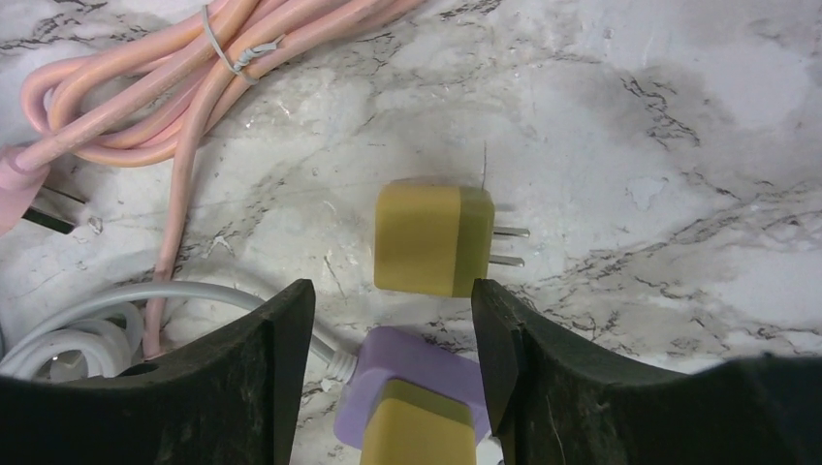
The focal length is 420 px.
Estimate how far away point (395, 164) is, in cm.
17.5
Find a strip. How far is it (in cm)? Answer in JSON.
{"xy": [411, 372], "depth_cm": 18.2}
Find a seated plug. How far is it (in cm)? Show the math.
Position in the image: (419, 439)
Opposite edges: (369, 422), (469, 422)
Span in pixels = 469 − 369 = 100 px
True span ≈ 4.0 cm
Distance from the camera = focal length × true span ÷ span in pixels = 420 × 4.0 ÷ 100 = 16.8 cm
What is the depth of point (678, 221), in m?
0.180
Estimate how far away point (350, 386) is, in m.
0.186
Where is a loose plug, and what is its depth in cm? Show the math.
Position in the image: (434, 239)
Opposite edges: (444, 295), (454, 185)
Span in pixels = √((454 − 444)² + (295 − 185)²) = 110 px
True span ≈ 4.3 cm
Distance from the camera = focal length × true span ÷ span in pixels = 420 × 4.3 ÷ 110 = 16.4 cm
